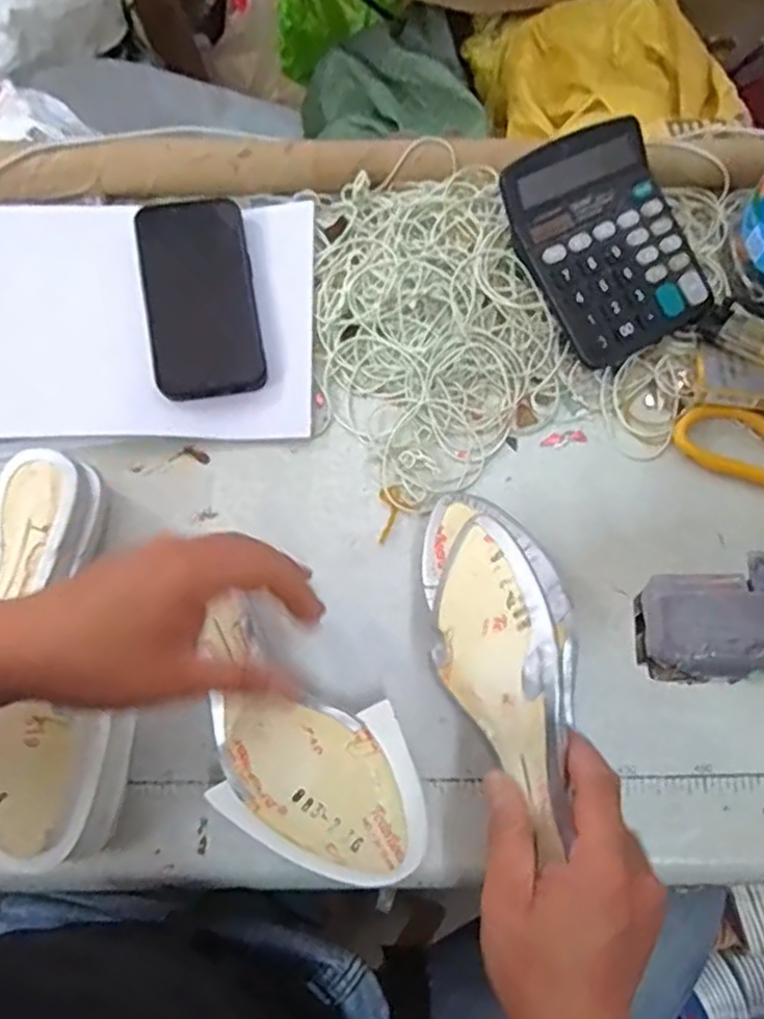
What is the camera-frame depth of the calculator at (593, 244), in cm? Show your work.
Edges: (555, 140), (648, 349)
True size across the view ≈ 15.9 cm
Size in pixels = √((648 - 555)² + (349 - 140)²) = 229 px
Focal length ≈ 710 px
Depth = focal length × true size / size in pixels = 710 × 15.9 / 229 = 49.3 cm
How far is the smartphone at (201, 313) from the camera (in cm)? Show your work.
Edges: (185, 202), (214, 398)
True size across the view ≈ 14.1 cm
Size in pixels = √((214 - 185)² + (398 - 202)²) = 198 px
Depth = focal length × true size / size in pixels = 710 × 14.1 / 198 = 50.6 cm
